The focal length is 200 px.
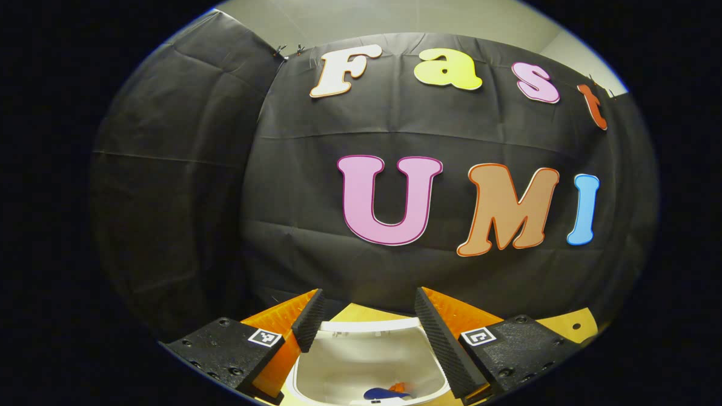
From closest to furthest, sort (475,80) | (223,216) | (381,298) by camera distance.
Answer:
(475,80) < (223,216) < (381,298)

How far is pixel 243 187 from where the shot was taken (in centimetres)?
64.3

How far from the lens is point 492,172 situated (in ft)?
1.318

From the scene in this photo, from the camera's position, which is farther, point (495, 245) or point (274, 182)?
point (274, 182)

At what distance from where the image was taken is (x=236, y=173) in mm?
574

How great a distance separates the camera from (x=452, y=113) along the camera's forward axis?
45.1 cm

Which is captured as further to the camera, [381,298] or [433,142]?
[381,298]

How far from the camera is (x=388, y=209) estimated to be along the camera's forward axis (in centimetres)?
55.4

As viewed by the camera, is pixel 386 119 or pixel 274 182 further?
pixel 274 182

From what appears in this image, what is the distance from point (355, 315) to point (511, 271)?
0.587 meters

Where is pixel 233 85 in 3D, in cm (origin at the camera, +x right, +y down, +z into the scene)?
(-45.4, -45.6, 42.7)

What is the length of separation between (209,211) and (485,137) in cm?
86.4

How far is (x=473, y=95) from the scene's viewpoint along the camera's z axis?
1.379ft

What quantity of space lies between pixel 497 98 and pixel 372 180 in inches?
20.05

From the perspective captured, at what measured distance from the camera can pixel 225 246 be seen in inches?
21.34

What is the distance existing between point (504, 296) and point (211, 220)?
3.356 ft

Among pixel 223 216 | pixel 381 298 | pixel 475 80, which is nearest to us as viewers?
pixel 475 80

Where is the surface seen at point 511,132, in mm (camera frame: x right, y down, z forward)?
(432, -232, 389)

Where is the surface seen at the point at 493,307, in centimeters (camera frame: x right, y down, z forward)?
(46.7, 43.1, 46.0)

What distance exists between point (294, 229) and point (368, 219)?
269 mm

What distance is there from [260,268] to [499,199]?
89.5 centimetres

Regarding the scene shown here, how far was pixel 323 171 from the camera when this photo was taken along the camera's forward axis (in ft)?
1.978

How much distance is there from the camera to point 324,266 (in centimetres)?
63.4
